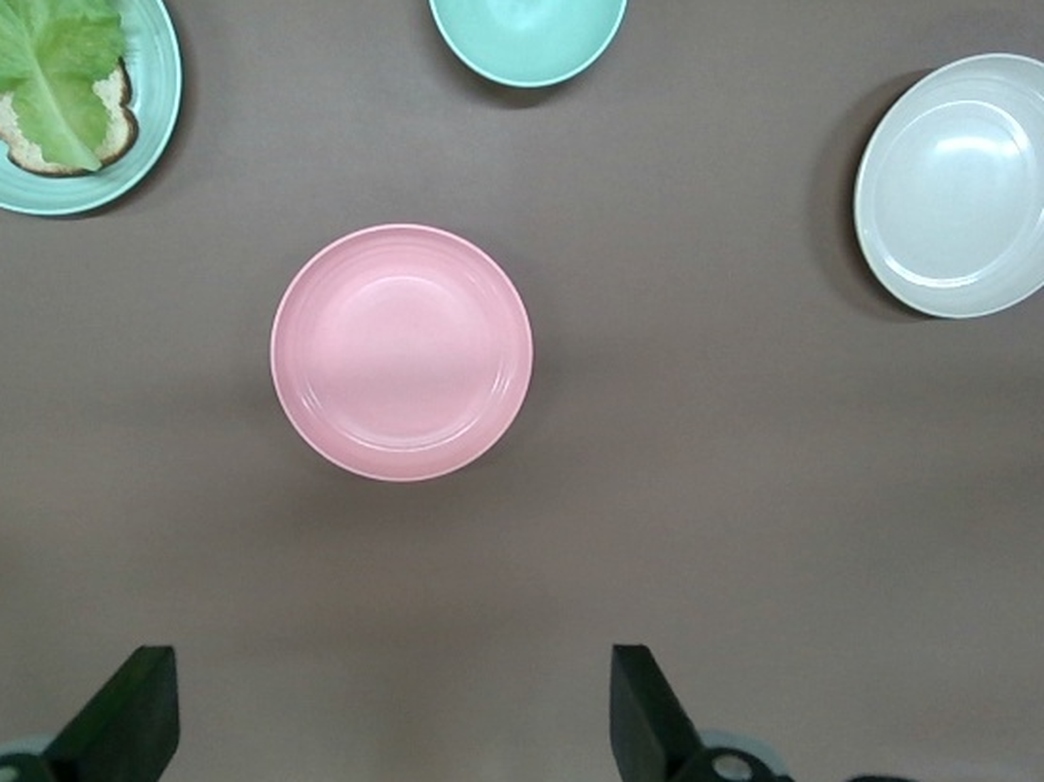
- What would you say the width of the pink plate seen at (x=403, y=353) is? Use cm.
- 19.9 cm
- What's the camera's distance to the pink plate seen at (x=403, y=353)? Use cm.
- 57.9 cm
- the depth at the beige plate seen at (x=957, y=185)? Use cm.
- 57.0 cm
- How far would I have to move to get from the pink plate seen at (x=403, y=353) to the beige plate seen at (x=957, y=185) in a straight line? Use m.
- 0.454 m
